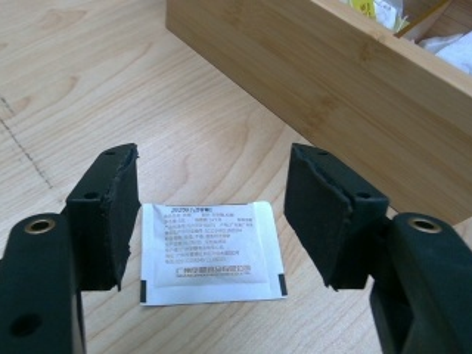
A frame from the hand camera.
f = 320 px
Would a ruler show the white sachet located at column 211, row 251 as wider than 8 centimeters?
No.
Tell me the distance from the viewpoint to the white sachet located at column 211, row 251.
0.153 meters.
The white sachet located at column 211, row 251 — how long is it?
0.067 meters.
